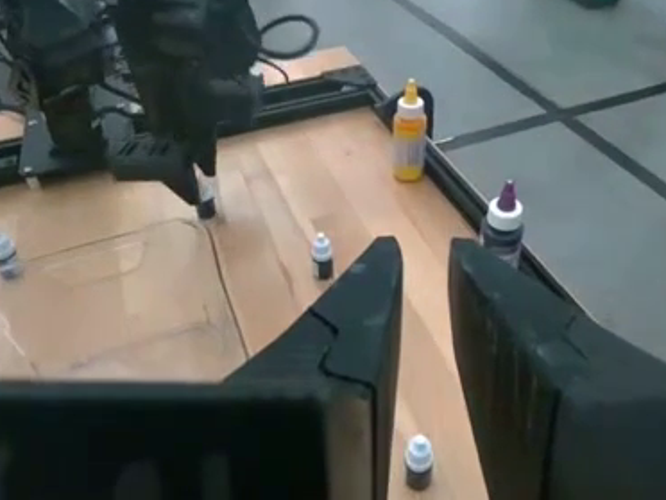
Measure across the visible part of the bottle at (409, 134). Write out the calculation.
Real size ≈ 11.4 cm
Endpoints: (409, 79), (409, 181)
Size in pixels = 181 − 79 = 102 px
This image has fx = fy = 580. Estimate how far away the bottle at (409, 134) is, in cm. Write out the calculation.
Depth = focal length × real size ÷ size in pixels = 580 × 11.4 ÷ 102 = 64.8 cm
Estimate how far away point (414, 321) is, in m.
0.499
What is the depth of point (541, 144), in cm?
221.0
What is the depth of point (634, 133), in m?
2.255
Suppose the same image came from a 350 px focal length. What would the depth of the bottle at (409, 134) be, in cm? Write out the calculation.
Depth = focal length × real size ÷ size in pixels = 350 × 11.4 ÷ 102 = 39.1 cm
